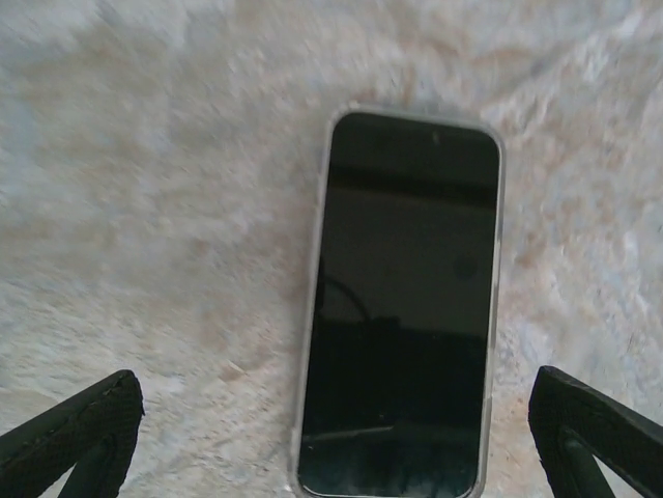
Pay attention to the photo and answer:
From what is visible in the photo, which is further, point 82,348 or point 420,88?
point 420,88

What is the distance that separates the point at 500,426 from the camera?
0.167 metres

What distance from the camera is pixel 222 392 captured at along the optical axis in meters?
0.153

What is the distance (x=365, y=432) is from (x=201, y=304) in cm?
7.8

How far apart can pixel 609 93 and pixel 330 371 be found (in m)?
0.183

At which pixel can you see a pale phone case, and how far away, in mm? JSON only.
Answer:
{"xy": [313, 312], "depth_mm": 150}

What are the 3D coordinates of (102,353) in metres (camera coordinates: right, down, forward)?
(-0.084, 0.038, 0.148)

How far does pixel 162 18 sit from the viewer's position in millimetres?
164

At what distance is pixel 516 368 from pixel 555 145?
4.00 inches

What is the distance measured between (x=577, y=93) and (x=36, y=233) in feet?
0.781

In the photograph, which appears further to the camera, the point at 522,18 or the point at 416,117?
the point at 522,18

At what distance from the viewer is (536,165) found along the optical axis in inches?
7.14

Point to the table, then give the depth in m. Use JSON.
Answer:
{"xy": [156, 208], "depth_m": 0.156}

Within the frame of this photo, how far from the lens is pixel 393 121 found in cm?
15.8

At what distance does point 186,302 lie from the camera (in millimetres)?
154

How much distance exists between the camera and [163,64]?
0.162 m

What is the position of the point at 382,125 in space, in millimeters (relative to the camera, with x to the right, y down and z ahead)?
(20, -49, 158)

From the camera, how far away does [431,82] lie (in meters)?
0.178
